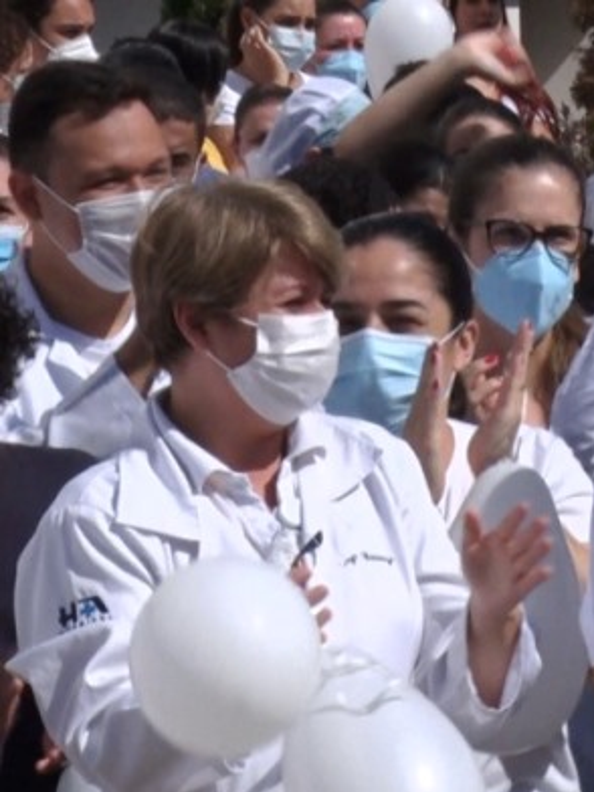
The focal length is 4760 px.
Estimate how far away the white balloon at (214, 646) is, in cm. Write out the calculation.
Endpoints: (225, 557), (225, 759)
Physical size ~ 26.4 cm
Size in the image = 759 - 557 = 202 px
Depth = focal length * physical size / size in the image = 4760 * 26.4 / 202 = 622.1 cm
